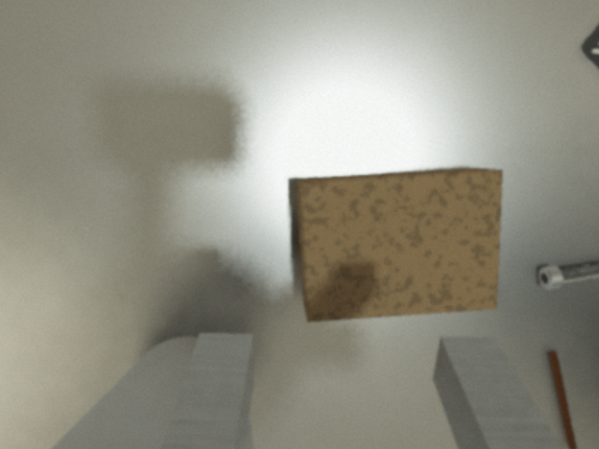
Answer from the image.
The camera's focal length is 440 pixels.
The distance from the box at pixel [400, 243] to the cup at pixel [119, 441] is 11 centimetres.
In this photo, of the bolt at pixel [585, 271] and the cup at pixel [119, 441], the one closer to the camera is the cup.
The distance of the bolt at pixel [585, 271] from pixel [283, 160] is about 13 centimetres.
